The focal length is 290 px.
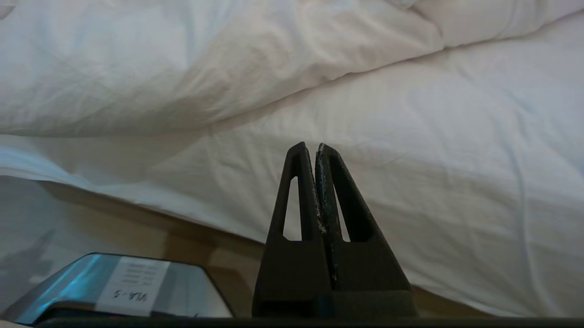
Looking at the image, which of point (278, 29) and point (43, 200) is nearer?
point (278, 29)

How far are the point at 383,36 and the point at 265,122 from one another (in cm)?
17.6

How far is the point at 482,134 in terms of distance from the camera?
0.333 meters

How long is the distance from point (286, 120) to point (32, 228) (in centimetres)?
96.5

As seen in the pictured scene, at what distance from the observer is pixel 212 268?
793mm

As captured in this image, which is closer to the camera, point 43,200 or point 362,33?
point 362,33

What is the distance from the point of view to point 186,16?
322mm

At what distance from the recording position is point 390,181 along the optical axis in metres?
0.345

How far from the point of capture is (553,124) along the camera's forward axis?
337 millimetres

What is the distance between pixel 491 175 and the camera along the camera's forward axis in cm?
31.8

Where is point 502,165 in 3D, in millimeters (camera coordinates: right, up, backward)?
(224, 1, -317)

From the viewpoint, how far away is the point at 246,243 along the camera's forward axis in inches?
32.05

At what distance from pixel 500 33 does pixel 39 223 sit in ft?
4.023

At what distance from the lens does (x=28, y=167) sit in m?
0.617

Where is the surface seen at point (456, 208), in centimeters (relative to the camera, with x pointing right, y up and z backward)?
(18.4, -4.8, -33.5)

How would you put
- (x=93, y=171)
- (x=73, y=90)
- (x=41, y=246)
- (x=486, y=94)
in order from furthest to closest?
(x=41, y=246), (x=93, y=171), (x=486, y=94), (x=73, y=90)

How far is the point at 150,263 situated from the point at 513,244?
0.635 m

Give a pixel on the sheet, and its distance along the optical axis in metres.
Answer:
(410,173), 0.336 metres
